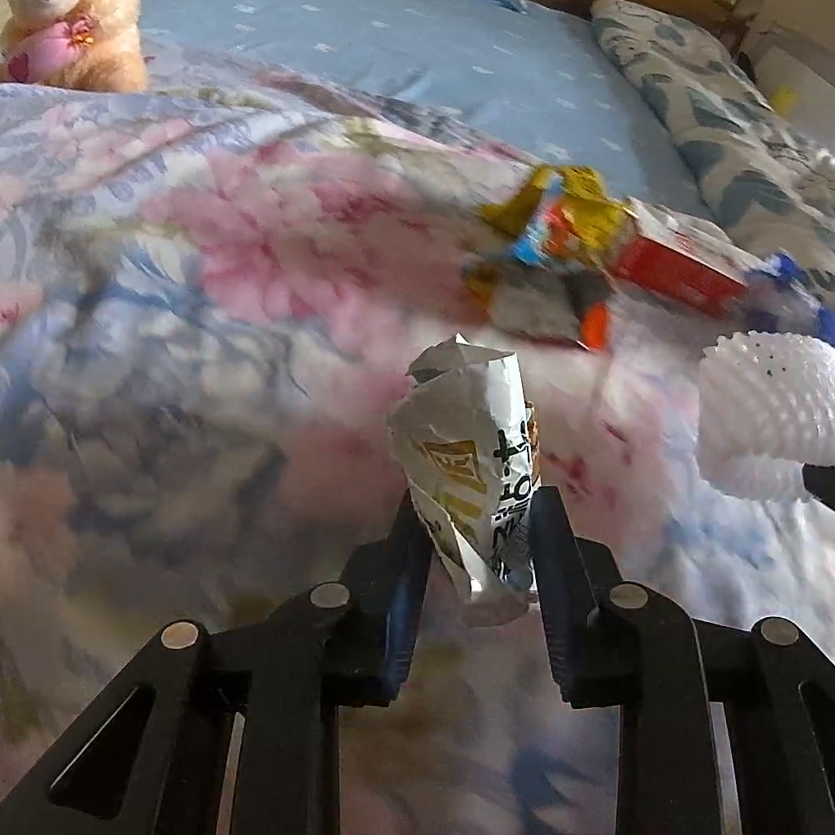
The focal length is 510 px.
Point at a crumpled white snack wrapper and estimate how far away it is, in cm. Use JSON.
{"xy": [471, 476], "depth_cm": 10.0}
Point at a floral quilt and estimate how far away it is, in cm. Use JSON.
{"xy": [156, 345], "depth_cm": 15.6}
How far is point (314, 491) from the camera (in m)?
0.15
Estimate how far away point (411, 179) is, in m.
0.28
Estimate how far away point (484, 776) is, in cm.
10.5
